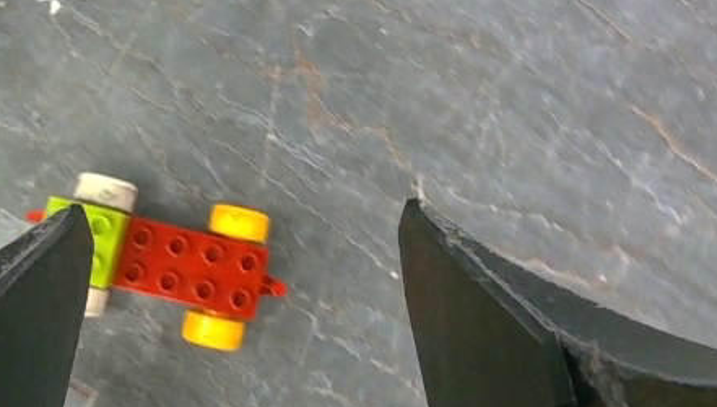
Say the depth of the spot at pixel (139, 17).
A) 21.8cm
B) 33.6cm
B) 33.6cm
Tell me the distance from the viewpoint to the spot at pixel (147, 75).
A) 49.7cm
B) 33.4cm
B) 33.4cm
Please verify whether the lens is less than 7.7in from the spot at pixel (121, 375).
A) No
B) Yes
A) No
